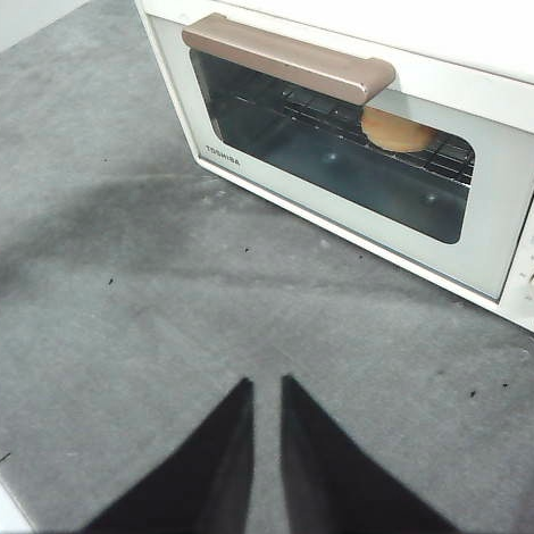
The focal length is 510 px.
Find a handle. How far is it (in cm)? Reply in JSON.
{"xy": [338, 74], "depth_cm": 25.7}
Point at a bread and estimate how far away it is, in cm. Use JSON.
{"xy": [393, 133], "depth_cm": 32.0}
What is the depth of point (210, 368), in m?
0.393
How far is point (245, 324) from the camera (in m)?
0.412
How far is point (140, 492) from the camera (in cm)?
7.5
